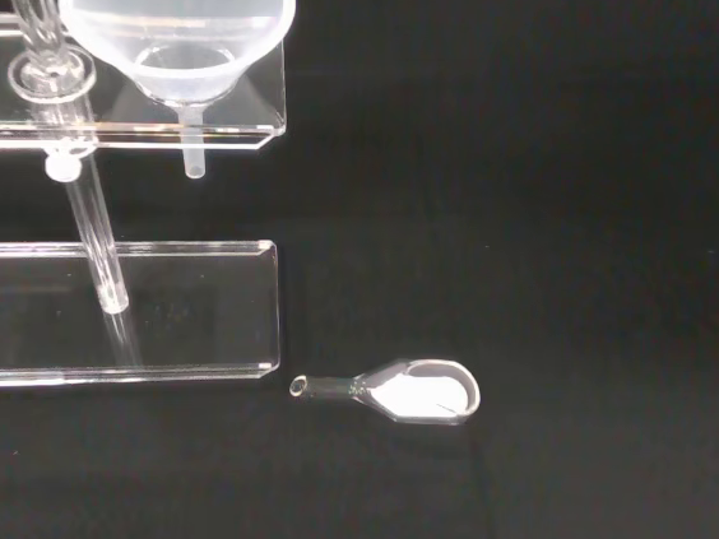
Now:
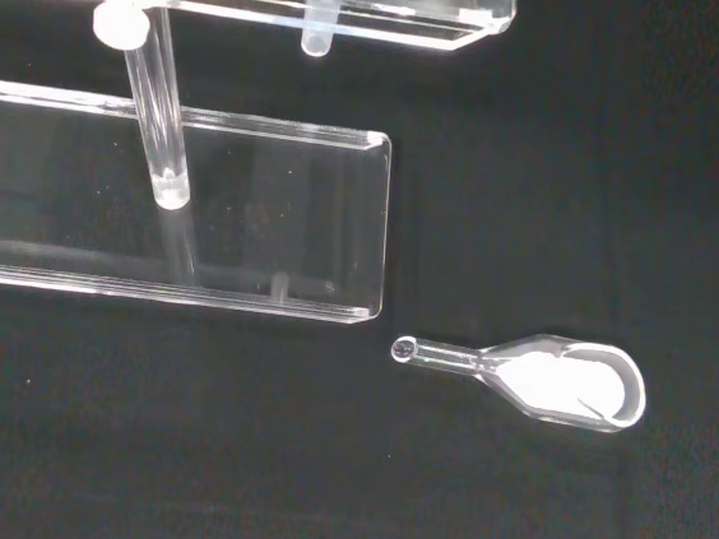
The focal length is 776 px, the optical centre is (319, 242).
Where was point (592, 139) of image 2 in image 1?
[424, 226]
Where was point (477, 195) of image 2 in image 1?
[344, 275]
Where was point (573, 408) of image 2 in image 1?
[430, 412]
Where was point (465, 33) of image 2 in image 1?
[263, 138]
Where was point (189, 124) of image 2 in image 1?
[125, 254]
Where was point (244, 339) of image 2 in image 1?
[178, 399]
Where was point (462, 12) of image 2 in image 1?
[258, 126]
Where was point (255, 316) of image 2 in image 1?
[186, 382]
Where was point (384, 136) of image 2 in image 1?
[271, 243]
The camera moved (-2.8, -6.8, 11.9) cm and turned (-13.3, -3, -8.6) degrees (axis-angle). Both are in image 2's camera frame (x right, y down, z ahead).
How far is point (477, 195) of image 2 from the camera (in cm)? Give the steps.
In image 1: (344, 275)
Lens distortion: small
With the camera's turn undone = (344, 275) rotated by (13.3, 3, 8.6) degrees = (394, 100)
Disparity in y = 100 - 195 = -95 px
Pixels from centre = 100 - 242 = -142 px
Depth = (focal length * move down - pixels from centre * move ahead) / disparity = (776 * (-6.8) - (-142) * 11.9) / (-95) = (-5276.8 - (-1689.8)) / (-95) = -3587 / (-95) = 37.8 cm
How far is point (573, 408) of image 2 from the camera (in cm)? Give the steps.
In image 1: (430, 412)
Lens distortion: small
With the camera's turn undone = (430, 412) rotated by (13.3, 3, 8.6) degrees = (456, 248)
Disparity in y = 248 - 408 = -160 px
Pixels from centre = 248 - 242 = 6 px
Depth = (focal length * move down - pixels from centre * move ahead) / disparity = (776 * (-6.8) - 6 * 11.9) / (-160) = (-5276.8 - 71.4) / (-160) = -5348.2 / (-160) = 33.4 cm
